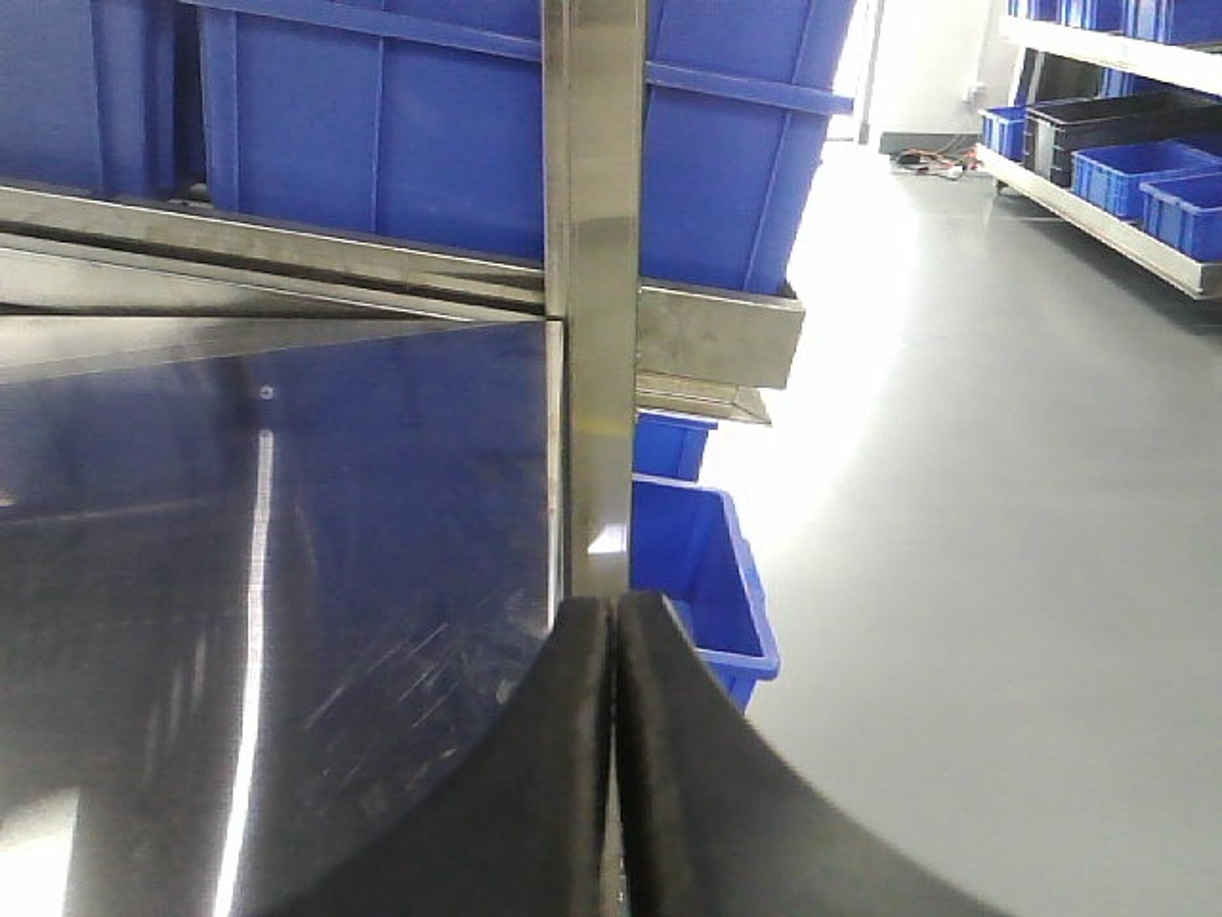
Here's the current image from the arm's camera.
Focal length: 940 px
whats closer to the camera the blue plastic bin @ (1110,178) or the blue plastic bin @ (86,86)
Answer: The blue plastic bin @ (86,86)
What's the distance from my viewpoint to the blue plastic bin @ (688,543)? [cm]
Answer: 126.6 centimeters
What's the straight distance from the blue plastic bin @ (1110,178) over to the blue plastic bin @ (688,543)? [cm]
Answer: 261.8 centimeters
